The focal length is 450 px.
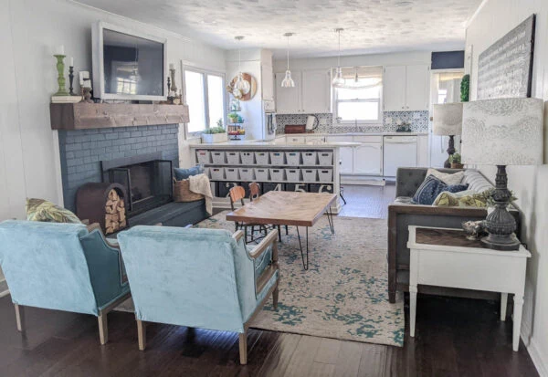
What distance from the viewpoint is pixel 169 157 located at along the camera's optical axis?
247 inches

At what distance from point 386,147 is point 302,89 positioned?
86.1 inches

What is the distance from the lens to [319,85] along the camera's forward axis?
958 cm

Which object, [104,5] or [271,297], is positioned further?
[104,5]

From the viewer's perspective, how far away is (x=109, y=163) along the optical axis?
495 centimetres

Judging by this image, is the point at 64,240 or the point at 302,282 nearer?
the point at 64,240

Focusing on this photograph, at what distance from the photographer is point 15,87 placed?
3.87 metres

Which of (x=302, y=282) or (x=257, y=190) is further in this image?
(x=257, y=190)

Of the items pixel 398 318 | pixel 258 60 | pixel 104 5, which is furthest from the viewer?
pixel 258 60

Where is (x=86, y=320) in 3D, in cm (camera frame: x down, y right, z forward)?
(94, -133, 322)

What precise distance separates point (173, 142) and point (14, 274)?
12.0 ft

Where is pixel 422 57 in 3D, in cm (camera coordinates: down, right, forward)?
(-255, 290, 887)

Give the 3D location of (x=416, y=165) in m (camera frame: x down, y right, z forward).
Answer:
(-0.45, 2.80, 8.95)

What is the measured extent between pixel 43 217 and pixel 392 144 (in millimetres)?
7219

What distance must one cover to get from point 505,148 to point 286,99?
765cm

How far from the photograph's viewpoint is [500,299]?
3.11 meters

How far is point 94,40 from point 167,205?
2.12 m

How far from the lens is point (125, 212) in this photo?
472 cm

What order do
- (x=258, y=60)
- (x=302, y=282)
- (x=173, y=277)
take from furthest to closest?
(x=258, y=60) → (x=302, y=282) → (x=173, y=277)

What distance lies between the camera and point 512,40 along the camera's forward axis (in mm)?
3336

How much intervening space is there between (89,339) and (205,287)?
1.04m

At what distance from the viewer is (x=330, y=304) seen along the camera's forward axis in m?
3.38

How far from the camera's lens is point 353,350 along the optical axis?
2744 mm
